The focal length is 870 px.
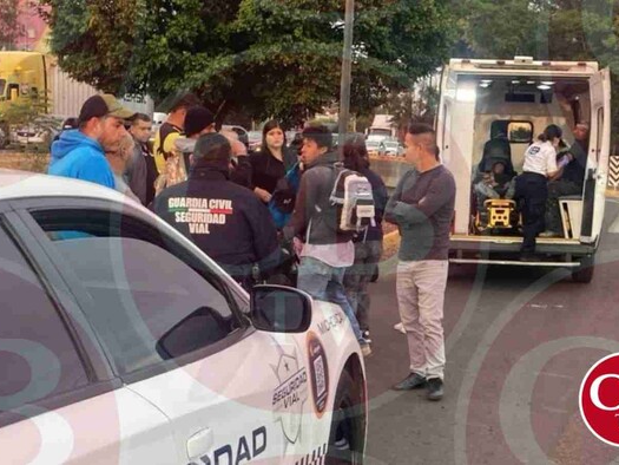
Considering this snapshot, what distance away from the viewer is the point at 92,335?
85.8 inches

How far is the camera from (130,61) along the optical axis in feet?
53.4

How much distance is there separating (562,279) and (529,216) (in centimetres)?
119

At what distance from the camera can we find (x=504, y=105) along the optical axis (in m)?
13.1

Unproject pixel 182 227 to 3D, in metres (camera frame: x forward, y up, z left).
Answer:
(4.68, 0.03, 0.69)

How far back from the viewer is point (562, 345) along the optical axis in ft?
24.2

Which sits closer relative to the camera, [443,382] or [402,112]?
[443,382]

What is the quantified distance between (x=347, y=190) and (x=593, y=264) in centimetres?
564

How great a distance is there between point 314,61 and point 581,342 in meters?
10.1

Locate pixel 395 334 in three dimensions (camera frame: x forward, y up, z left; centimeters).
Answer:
(767, -90, -76)

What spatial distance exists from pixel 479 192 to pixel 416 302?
563 cm

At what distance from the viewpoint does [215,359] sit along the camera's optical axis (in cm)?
267

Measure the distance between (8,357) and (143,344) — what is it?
493 millimetres

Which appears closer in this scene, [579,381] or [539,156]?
[579,381]

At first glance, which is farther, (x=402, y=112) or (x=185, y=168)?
(x=402, y=112)

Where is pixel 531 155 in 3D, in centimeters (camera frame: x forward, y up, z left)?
(1061, 94, -269)

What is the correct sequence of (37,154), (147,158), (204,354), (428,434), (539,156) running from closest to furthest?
(204,354)
(428,434)
(147,158)
(539,156)
(37,154)

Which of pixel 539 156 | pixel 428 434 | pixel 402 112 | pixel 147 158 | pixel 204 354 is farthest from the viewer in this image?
pixel 402 112

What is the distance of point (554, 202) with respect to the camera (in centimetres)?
1085

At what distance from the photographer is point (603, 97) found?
401 inches

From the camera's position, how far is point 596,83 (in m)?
10.4

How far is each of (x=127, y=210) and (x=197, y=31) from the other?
1437cm

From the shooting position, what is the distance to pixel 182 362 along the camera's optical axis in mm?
2532
